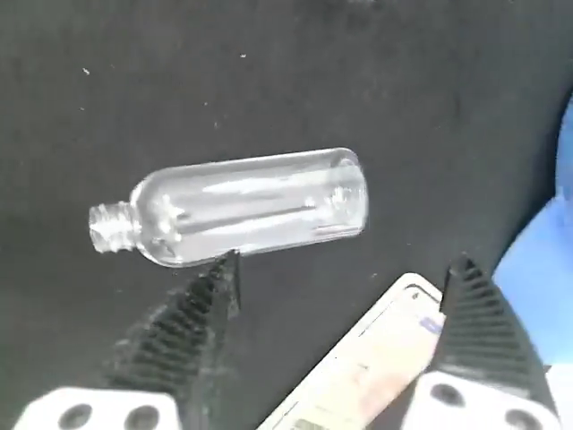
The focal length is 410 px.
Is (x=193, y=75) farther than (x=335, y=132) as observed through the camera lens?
No

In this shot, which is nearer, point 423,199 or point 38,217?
point 38,217

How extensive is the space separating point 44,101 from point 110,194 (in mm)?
43

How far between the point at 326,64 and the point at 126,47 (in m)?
0.083

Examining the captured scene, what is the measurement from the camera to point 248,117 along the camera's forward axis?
18.0 centimetres

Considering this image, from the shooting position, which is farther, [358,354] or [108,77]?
[358,354]

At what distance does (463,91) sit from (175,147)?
0.144 meters

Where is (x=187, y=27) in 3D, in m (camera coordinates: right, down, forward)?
(-0.036, -0.071, 0.158)

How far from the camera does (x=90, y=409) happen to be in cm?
7.5

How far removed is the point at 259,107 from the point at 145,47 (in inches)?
2.01

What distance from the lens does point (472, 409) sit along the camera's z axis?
0.237 ft

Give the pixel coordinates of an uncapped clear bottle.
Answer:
[247,209]

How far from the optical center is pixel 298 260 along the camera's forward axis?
0.713ft

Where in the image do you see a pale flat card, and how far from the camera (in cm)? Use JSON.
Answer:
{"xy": [377, 357], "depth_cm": 25.1}

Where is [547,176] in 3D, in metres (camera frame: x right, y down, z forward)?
(0.160, -0.021, 0.245)

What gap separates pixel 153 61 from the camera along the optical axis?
0.523 feet

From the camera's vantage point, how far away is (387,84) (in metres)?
0.192

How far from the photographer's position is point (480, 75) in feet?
0.669

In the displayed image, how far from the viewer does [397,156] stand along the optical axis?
0.209 m
